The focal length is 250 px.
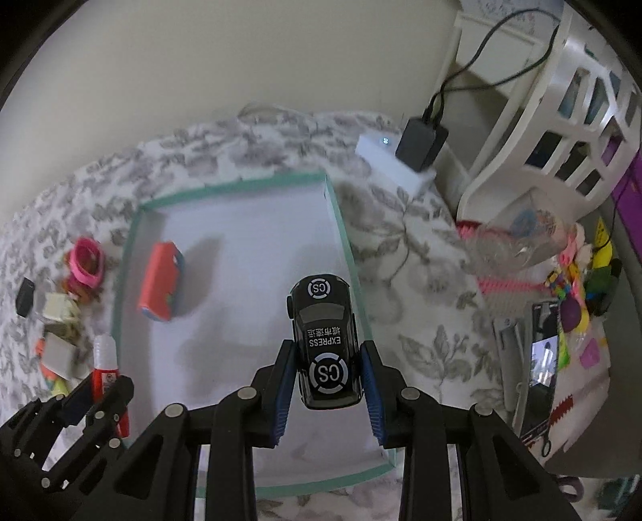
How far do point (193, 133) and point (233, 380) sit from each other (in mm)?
397

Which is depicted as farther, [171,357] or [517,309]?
[517,309]

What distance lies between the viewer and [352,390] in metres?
0.11

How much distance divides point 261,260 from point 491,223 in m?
0.31

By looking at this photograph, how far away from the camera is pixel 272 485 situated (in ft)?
0.47

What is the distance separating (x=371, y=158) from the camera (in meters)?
0.31

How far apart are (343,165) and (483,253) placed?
0.22 m

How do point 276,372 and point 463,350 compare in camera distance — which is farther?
point 463,350

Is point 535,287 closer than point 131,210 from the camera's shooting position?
No

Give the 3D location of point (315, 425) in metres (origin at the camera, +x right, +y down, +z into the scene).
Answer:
(-0.008, 0.115, 0.175)

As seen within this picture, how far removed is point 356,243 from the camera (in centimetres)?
25.5

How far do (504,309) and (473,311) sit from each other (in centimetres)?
6.8

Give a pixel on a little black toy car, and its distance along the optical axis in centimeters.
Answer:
(324, 341), 11.0 centimeters

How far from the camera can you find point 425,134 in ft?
0.75

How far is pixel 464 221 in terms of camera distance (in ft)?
0.96

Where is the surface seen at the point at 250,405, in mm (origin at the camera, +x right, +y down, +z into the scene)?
(-24, 40, 70)

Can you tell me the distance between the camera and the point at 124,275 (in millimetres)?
189

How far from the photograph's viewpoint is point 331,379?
10.7 cm
